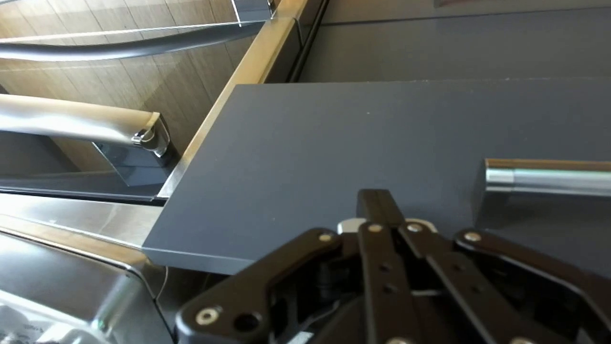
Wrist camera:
- If I'm looking through this camera, how far away is the point at column 84, row 108 (cm)?
- Estimated at 28.0 centimetres.
- If I'm looking through this camera, how far away is the point at column 316, row 319 (cm)?
- Estimated at 11.6 centimetres.
- If I'm looking through this camera, how far away is the point at column 121, row 125 (cm)?
- Estimated at 26.4 centimetres.
- If I'm looking through this camera, how far away is the point at column 538, row 22 (cm)?
- Estimated at 46.9 centimetres.
